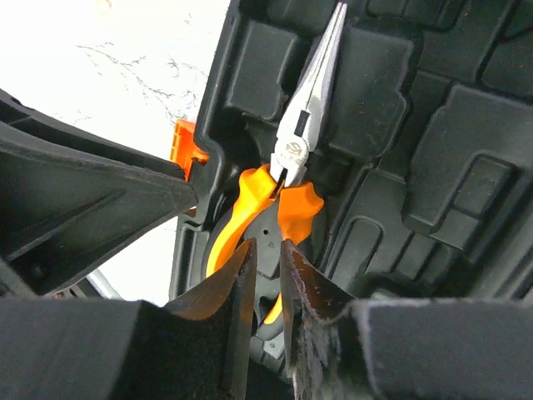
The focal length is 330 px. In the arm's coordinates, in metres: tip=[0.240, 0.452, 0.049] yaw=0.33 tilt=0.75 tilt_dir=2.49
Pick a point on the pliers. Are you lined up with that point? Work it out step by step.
Pliers: at (278, 178)
Spot straight below the gripper: (284, 232)
Gap right in the image: about 0.002 m
Gap up in the image: about 0.029 m
Image right, in the arm's axes = (cos(yaw), sin(yaw)) = (cos(0.33), sin(0.33)) = (0.946, 0.324)
Image up, in the arm's axes = (-sin(yaw), cos(yaw)) = (-0.324, 0.946)
Move = gap right * image right + gap up * image up = 0.002 * (0.946, 0.324) + 0.029 * (-0.324, 0.946) = (-0.008, 0.028) m
Goal = tip + move = (0.240, 0.452) + (-0.008, 0.028) = (0.232, 0.480) m
Length of the move = sqrt((-0.008)^2 + 0.028^2) = 0.029 m
Lined up (within 0.02 m)? 0.029 >= 0.02, so no
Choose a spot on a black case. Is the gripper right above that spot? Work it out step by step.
Black case: at (420, 164)
Spot straight below the gripper: (284, 232)
Gap right in the image: about 0.060 m
Gap up in the image: about 0.039 m
Image right, in the arm's axes = (cos(yaw), sin(yaw)) = (cos(0.33), sin(0.33)) = (0.946, 0.324)
Image up, in the arm's axes = (-sin(yaw), cos(yaw)) = (-0.324, 0.946)
Move = gap right * image right + gap up * image up = 0.060 * (0.946, 0.324) + 0.039 * (-0.324, 0.946) = (0.044, 0.056) m
Goal = tip + move = (0.240, 0.452) + (0.044, 0.056) = (0.284, 0.508) m
Length of the move = sqrt(0.044^2 + 0.056^2) = 0.071 m
Lined up (within 0.02 m)? 0.071 >= 0.02, so no
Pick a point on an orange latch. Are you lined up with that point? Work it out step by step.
Orange latch: at (184, 152)
Spot straight below the gripper: (284, 232)
Gap right in the image: about -0.074 m
Gap up in the image: about 0.035 m
Image right, in the arm's axes = (cos(yaw), sin(yaw)) = (cos(0.33), sin(0.33)) = (0.946, 0.324)
Image up, in the arm's axes = (-sin(yaw), cos(yaw)) = (-0.324, 0.946)
Move = gap right * image right + gap up * image up = -0.074 * (0.946, 0.324) + 0.035 * (-0.324, 0.946) = (-0.081, 0.009) m
Goal = tip + move = (0.240, 0.452) + (-0.081, 0.009) = (0.159, 0.461) m
Length of the move = sqrt((-0.081)^2 + 0.009^2) = 0.081 m
Lined up (within 0.02 m)? 0.081 >= 0.02, so no
